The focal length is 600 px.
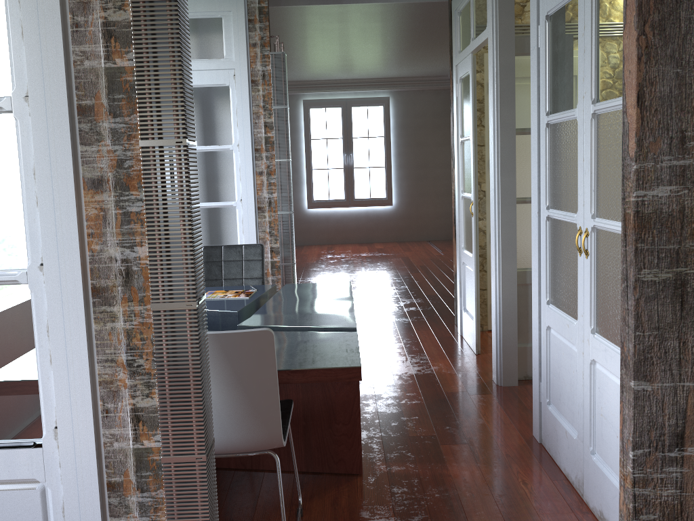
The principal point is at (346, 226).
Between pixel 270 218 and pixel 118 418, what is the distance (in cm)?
314

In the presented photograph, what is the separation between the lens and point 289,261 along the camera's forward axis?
4.62 meters

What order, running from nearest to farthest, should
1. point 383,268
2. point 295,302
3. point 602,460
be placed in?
point 602,460 < point 295,302 < point 383,268

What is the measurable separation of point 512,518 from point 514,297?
1.58 meters

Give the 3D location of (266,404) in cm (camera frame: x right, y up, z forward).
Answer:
(-26, -58, 196)

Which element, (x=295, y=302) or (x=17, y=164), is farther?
(x=295, y=302)

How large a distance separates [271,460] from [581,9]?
7.78 feet

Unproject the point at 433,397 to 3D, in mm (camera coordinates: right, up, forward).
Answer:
(528, -1038, 3663)

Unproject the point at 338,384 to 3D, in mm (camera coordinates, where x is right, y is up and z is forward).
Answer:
(-39, -716, 2733)

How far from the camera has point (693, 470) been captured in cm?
147

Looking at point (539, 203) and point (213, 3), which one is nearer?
point (539, 203)

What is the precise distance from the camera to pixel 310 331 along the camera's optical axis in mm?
2883

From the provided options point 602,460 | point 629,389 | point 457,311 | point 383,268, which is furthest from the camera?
point 383,268

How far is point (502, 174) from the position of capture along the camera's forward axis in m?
3.67

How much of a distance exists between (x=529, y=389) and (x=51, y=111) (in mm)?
3197

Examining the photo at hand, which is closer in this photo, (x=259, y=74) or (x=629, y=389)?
(x=629, y=389)

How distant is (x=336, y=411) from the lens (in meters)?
2.75

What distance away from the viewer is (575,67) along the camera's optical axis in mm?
2441

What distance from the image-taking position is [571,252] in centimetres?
256

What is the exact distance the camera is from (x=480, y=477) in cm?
271

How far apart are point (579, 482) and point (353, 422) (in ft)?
3.25

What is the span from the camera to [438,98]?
1103 centimetres

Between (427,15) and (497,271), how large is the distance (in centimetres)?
369
